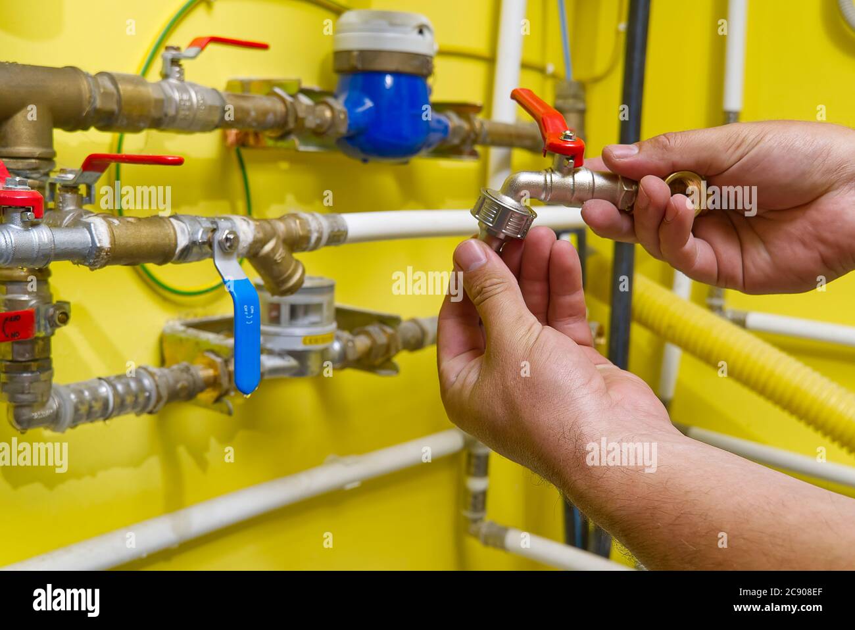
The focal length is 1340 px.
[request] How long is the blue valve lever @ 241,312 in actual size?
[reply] 12.1 centimetres.
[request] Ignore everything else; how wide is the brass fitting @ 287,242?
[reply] 5.3 centimetres.
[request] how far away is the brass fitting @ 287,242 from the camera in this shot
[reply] 108.0 centimetres.
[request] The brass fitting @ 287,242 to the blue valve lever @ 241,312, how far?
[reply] 11.5 centimetres.
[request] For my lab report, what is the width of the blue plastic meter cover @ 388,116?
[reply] 8.2 centimetres.
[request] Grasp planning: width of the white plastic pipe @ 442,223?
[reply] 2.2 centimetres.
